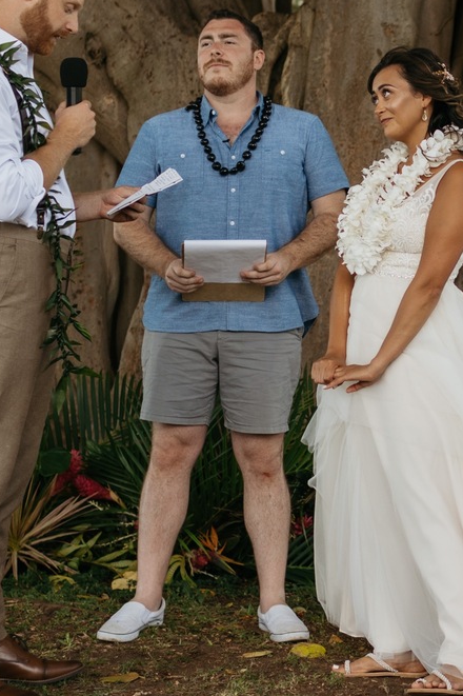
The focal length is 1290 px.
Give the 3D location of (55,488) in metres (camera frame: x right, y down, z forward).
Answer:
(-0.83, 0.66, 6.13)

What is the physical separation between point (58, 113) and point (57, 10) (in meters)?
0.34

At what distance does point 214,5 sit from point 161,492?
3936mm

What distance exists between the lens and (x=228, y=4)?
786 cm

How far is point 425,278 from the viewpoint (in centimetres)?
434

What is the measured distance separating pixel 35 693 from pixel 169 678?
57cm

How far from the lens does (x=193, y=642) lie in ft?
16.0

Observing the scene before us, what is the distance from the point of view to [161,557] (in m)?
4.96

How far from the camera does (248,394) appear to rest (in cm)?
489

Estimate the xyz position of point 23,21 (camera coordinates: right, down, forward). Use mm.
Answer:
(-650, -1020, 3970)

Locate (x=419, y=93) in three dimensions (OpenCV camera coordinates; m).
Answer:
(0.66, -0.89, 4.48)

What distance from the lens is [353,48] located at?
6.79m

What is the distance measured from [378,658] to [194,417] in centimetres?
112

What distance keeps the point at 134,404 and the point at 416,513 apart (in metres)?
2.50

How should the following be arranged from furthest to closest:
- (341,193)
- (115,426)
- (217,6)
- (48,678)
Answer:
(217,6), (115,426), (341,193), (48,678)

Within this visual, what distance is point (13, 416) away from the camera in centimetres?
391

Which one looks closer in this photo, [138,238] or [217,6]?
[138,238]

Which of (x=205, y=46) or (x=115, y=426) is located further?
(x=115, y=426)

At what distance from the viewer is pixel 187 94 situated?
7281 millimetres

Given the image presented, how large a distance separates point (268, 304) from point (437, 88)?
1030 mm

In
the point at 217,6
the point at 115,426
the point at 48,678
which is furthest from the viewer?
the point at 217,6

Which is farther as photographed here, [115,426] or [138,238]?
[115,426]

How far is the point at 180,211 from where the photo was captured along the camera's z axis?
5.02 m
